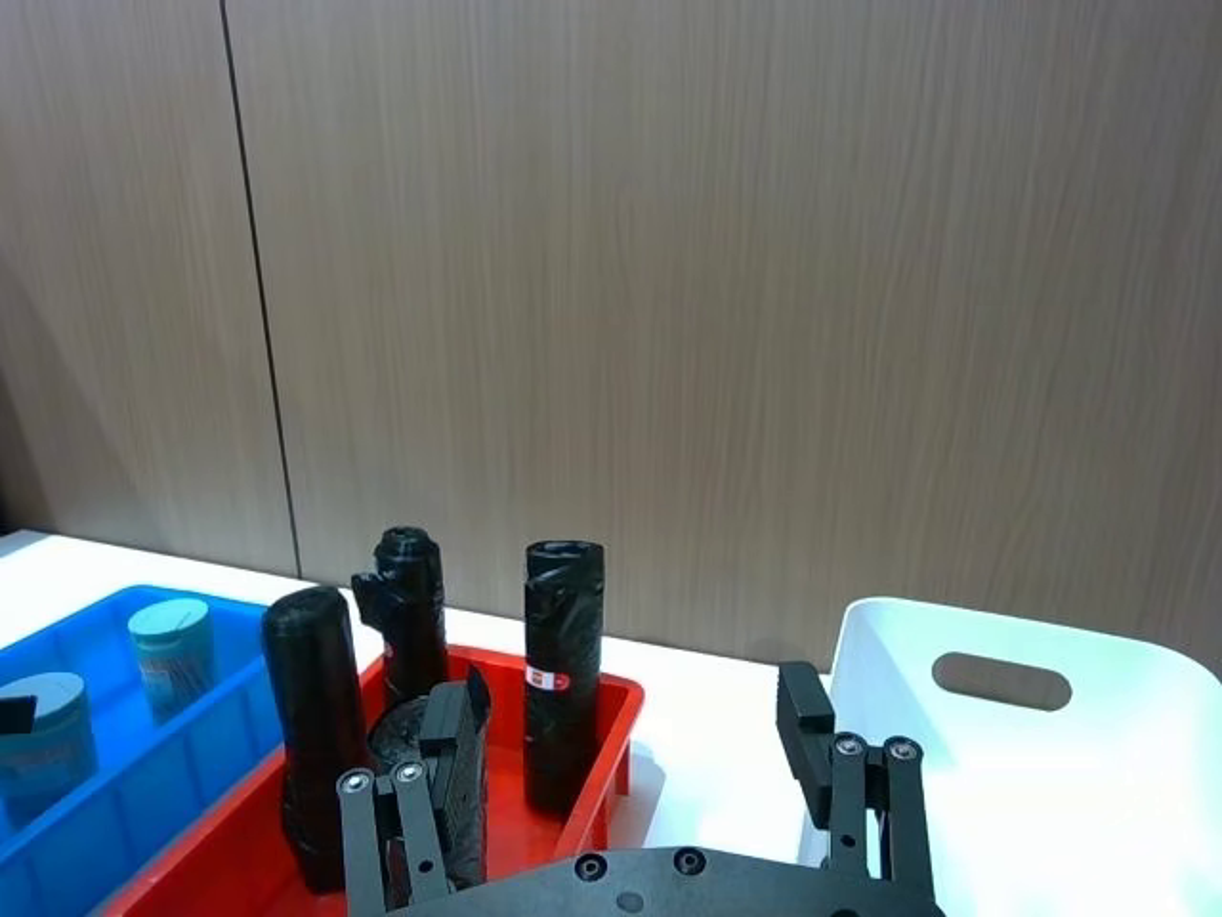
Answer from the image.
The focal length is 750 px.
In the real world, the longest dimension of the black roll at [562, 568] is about 6 inches.
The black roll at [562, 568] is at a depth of 17 inches.
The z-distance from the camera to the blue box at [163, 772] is 17 inches.
